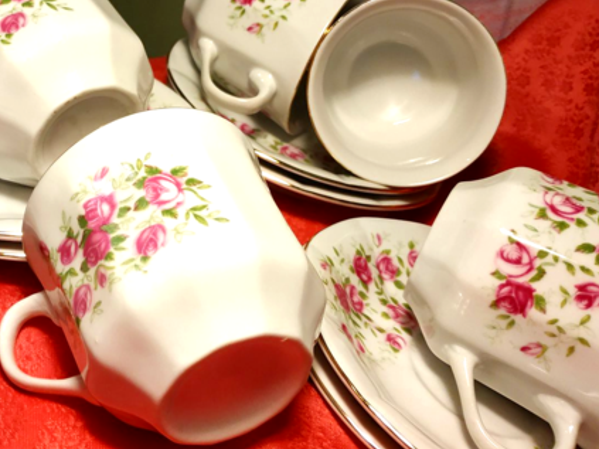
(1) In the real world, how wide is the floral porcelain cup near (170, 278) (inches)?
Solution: My estimate is 3.3 inches.
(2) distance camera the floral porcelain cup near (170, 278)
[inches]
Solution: I'd say 9.1 inches.
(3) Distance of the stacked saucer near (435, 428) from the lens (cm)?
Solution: I'd say 27.1 centimeters.
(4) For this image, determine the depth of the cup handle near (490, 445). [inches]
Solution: I'd estimate 9.9 inches.
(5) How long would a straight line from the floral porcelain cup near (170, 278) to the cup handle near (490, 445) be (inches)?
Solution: I'd say 4.0 inches.
